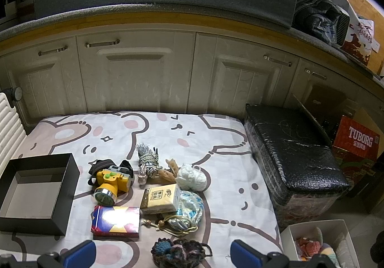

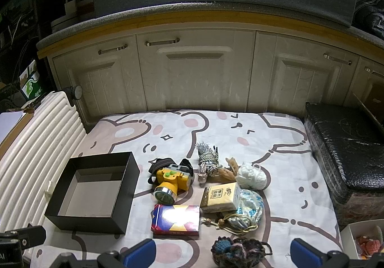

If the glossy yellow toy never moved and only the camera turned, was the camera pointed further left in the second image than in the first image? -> Yes
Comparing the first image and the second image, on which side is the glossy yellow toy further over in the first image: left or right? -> Left
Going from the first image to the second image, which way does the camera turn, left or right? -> Left
